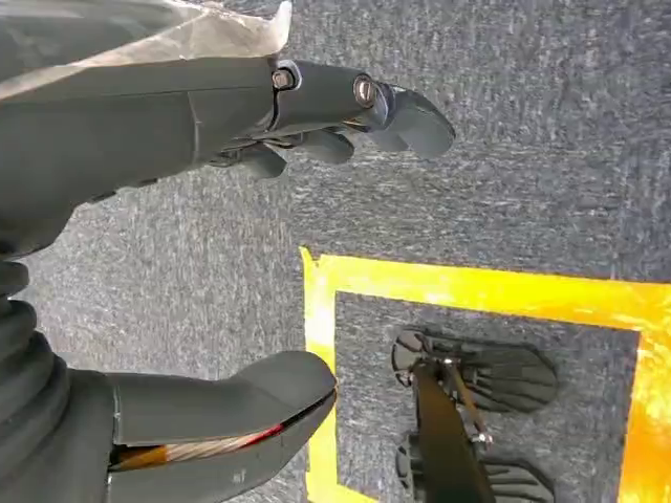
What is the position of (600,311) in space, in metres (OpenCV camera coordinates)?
(0.335, 0.076, 0.562)

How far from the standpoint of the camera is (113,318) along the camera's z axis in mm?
1163

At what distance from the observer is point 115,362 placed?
1194 mm

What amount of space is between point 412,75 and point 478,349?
15.98 inches

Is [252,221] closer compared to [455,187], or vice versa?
[455,187]

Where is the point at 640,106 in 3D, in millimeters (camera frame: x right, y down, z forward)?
(350, -167, 509)

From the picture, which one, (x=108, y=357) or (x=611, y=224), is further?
(x=108, y=357)

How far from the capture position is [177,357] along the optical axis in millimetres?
1047

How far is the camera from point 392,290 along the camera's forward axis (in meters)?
0.714

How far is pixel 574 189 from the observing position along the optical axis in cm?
55.6

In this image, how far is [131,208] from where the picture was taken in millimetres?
1055

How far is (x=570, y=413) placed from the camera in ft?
1.963

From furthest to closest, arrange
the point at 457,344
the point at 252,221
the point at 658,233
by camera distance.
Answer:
the point at 252,221 > the point at 457,344 > the point at 658,233

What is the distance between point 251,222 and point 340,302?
237mm

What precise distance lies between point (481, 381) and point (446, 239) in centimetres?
21.1

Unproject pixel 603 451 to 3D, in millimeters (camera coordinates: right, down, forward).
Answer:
(355, 265, 585)

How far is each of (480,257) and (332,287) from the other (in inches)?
10.22

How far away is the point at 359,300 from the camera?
2.465 ft

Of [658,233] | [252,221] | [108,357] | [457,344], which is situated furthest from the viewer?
[108,357]

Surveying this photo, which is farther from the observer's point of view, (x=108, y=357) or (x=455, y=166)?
(x=108, y=357)

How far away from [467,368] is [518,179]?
0.275 m

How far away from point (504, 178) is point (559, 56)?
15.9cm

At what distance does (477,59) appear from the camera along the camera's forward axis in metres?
0.594
